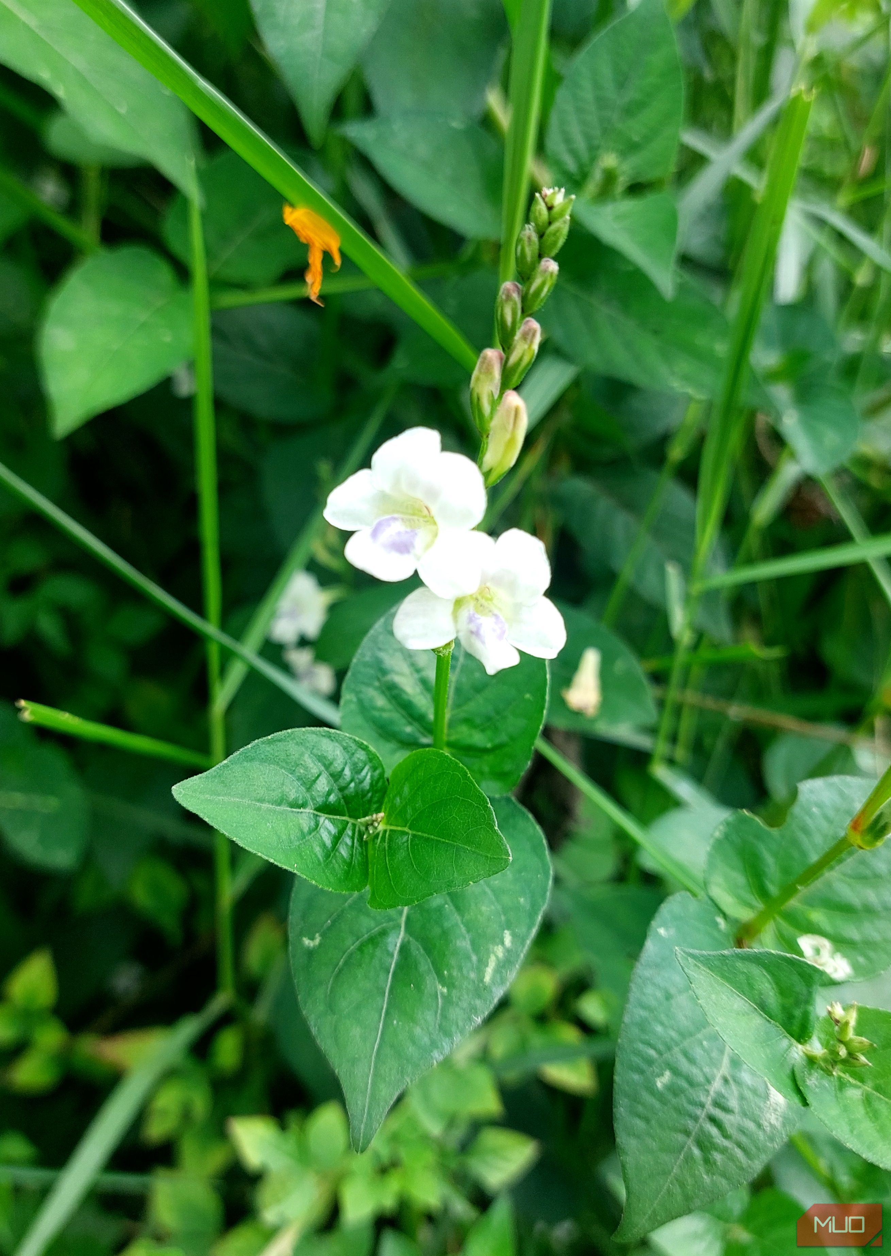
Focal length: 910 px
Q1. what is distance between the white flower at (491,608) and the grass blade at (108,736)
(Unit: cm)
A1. 10.8 centimeters

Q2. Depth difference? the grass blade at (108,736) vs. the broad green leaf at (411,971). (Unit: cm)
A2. 5.2 centimeters

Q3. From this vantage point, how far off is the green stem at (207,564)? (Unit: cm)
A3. 23.0 centimeters

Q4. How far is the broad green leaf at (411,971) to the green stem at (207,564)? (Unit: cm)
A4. 11.9 centimeters

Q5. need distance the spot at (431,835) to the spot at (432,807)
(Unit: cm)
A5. 0.4 centimeters

